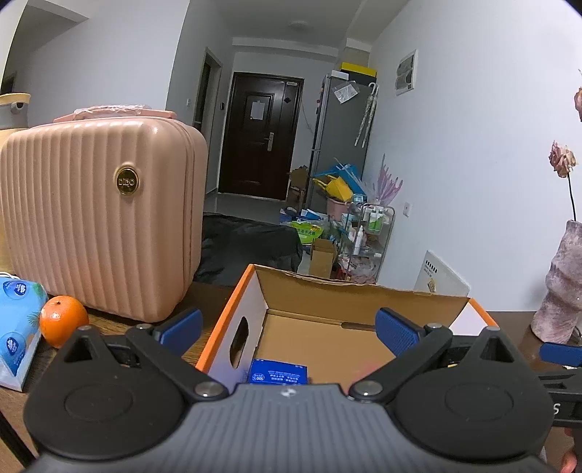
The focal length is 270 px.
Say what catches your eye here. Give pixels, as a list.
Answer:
- tissue pack [16, 320]

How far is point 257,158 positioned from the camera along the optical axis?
4351 millimetres

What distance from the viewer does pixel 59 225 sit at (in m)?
0.227

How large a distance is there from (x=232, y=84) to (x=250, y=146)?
1.130 metres

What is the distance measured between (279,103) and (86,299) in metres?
4.436

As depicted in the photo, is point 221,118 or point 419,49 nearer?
point 419,49

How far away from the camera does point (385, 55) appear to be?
2.165 metres

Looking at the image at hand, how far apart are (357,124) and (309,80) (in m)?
1.960

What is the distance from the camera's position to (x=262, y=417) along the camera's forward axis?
5.0 cm

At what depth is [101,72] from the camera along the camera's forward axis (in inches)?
72.19

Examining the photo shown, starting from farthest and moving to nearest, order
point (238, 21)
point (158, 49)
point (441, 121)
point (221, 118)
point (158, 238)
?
point (221, 118), point (238, 21), point (158, 49), point (441, 121), point (158, 238)

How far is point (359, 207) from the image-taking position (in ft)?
6.274

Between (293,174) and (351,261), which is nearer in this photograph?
(351,261)

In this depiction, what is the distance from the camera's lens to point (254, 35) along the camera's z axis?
10.819 ft

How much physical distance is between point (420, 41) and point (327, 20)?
1.803 metres

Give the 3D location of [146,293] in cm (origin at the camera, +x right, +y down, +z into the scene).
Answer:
(-15.4, 5.4, 26.0)

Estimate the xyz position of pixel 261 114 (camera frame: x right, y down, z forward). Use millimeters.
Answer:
(-457, -2098, 4088)

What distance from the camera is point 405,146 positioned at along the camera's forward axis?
1726 millimetres
